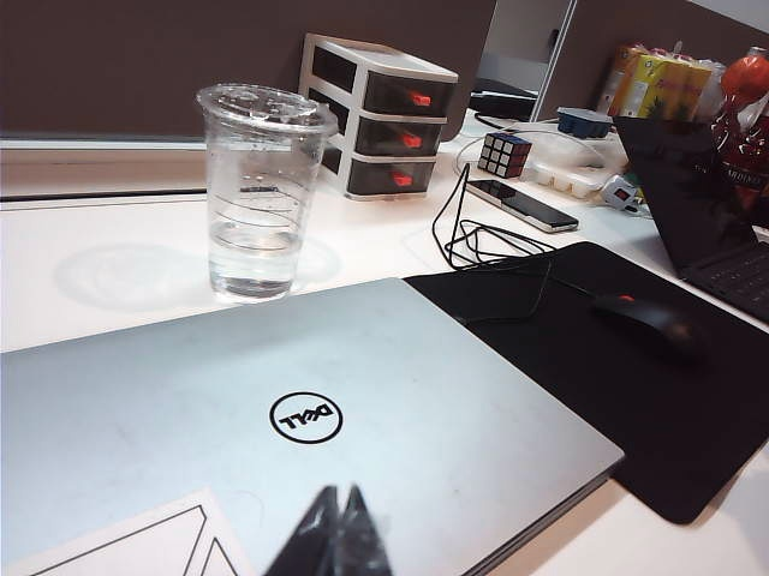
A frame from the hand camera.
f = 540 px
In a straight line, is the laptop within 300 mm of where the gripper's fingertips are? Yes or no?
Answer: Yes
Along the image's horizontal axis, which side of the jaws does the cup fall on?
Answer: Left
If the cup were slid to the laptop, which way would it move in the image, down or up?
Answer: Down
